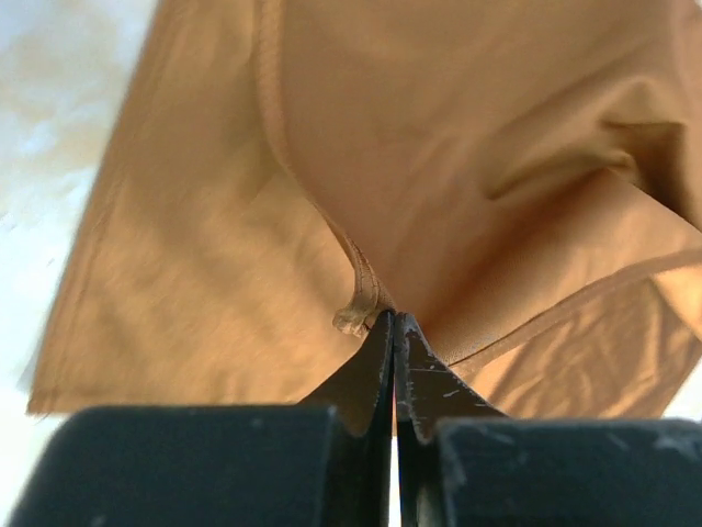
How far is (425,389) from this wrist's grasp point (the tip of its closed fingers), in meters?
0.063

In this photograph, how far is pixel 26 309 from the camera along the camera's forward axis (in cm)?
17.4

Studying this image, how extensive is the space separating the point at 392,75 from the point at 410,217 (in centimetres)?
6.4

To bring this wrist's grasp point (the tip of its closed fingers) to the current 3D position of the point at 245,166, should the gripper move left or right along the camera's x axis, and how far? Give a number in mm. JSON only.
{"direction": "left", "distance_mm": 55}

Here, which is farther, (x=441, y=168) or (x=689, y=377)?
(x=689, y=377)

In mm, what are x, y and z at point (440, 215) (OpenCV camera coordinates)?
(44, -23, 229)

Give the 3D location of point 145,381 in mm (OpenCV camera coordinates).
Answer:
(-85, 49, 204)

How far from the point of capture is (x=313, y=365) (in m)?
0.229

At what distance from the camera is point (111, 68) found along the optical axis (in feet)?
0.503

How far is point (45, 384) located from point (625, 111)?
0.294 m

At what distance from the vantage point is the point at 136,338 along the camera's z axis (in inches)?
7.66

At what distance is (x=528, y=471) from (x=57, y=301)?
18.6 centimetres

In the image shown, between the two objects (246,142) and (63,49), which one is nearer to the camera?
(63,49)

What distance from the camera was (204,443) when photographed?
33 millimetres

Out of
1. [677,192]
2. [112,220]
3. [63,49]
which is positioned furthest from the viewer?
[677,192]

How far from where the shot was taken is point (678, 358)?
1.248 feet

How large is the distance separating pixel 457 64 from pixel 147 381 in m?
0.190

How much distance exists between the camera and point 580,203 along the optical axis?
242mm

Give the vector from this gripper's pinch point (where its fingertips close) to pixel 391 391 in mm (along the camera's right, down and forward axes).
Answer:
(-7, 5, -58)

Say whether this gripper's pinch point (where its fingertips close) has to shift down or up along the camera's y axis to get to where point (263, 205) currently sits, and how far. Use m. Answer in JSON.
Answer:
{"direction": "up", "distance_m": 0.043}

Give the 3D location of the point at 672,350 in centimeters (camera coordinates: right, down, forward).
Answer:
(27.0, 7.3, 37.1)

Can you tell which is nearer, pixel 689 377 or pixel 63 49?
pixel 63 49

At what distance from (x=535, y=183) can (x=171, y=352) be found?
0.192 metres

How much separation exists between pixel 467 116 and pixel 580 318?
0.566 feet

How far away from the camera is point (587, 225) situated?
0.239 metres

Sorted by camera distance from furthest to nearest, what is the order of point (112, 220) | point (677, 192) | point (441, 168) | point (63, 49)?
point (677, 192) → point (441, 168) → point (112, 220) → point (63, 49)

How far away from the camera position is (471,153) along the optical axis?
0.225 metres
